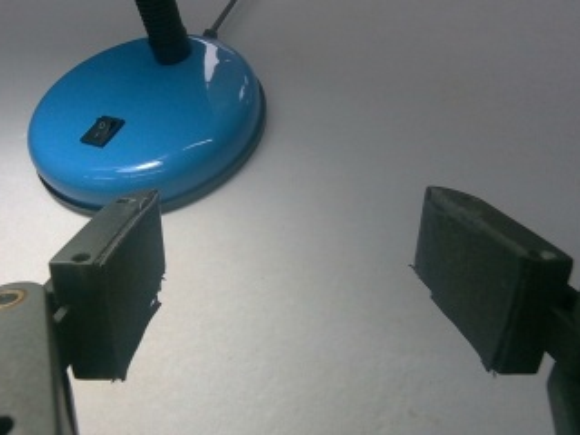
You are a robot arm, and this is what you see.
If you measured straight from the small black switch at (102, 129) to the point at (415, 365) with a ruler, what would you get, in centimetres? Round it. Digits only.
19

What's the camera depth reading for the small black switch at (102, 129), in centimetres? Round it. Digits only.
20

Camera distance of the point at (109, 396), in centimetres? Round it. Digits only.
15

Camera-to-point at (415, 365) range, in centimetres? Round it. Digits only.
15

